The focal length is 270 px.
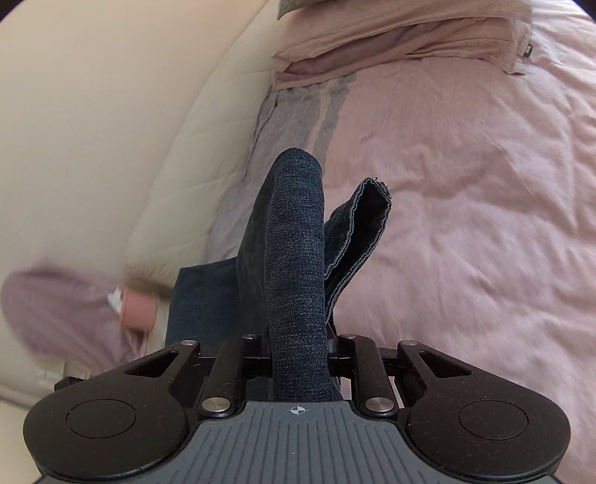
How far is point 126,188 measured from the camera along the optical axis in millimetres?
833

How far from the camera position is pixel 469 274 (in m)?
0.255

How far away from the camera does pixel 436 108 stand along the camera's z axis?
334 mm

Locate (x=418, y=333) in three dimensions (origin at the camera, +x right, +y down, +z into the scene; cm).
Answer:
(13.6, 9.0, 27.9)

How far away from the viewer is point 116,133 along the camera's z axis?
0.757m

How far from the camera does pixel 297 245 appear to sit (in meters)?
0.100

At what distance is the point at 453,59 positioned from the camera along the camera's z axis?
317 mm

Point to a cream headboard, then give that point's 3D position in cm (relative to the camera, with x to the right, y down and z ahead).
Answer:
(111, 130), at (-63.4, -42.1, 74.5)

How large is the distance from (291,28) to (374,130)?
1.546ft

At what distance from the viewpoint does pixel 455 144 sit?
302 mm

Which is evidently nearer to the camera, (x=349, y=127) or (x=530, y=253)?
(x=530, y=253)

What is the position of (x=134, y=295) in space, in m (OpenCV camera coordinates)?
(-0.543, 0.145, 0.826)

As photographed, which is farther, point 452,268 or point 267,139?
point 267,139

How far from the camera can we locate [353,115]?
1.569 feet

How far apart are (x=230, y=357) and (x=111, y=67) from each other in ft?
3.600

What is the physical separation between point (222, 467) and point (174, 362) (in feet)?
0.143

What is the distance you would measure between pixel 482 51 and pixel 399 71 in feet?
0.560

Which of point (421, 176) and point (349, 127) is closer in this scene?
point (421, 176)
